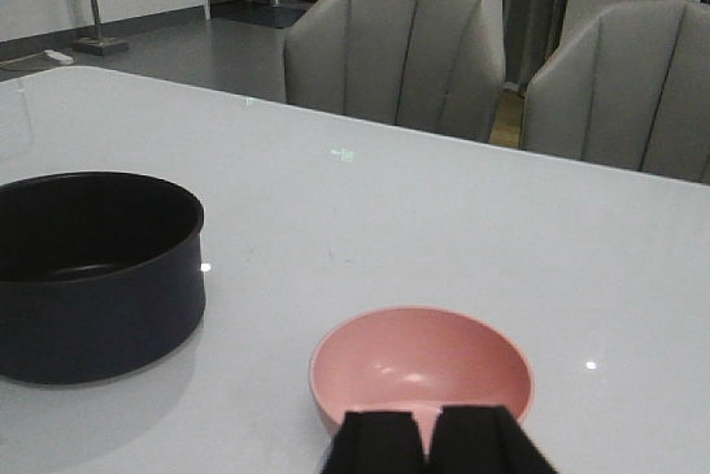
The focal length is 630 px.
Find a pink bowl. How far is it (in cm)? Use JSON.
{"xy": [408, 359], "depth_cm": 45.4}
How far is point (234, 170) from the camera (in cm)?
76.2
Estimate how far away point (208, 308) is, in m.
0.520
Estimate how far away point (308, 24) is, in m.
1.315
